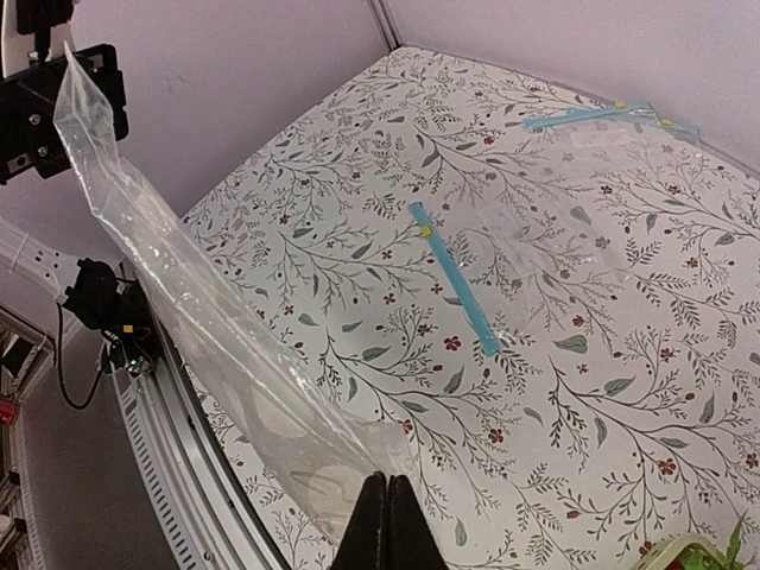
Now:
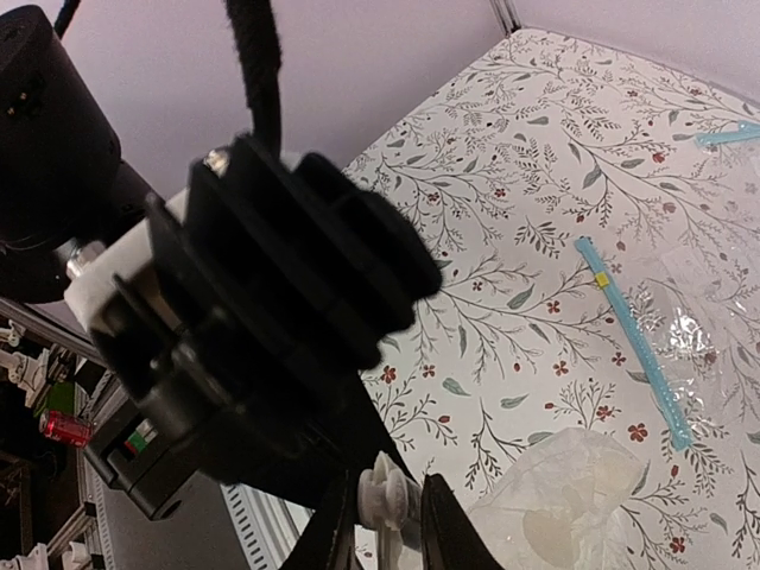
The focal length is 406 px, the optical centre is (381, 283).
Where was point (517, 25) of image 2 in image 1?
[399, 44]
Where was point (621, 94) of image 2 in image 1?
[469, 95]
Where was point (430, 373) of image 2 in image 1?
[290, 311]
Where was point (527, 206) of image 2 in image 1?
[376, 183]
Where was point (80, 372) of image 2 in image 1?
[8, 354]
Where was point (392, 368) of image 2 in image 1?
[262, 311]
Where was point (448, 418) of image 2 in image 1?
[301, 344]
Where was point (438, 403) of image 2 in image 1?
[295, 333]
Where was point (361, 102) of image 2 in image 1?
[258, 110]
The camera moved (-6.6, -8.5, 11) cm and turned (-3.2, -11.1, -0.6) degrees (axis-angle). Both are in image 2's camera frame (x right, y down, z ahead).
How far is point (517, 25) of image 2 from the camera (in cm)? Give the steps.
Same point in image 1: (399, 44)
Lens distortion: too large to triangulate
Depth by eye ≈ 65.7 cm
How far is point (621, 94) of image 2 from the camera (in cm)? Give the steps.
Same point in image 1: (469, 95)
Lens distortion: too large to triangulate
Depth by eye ≈ 44.7 cm
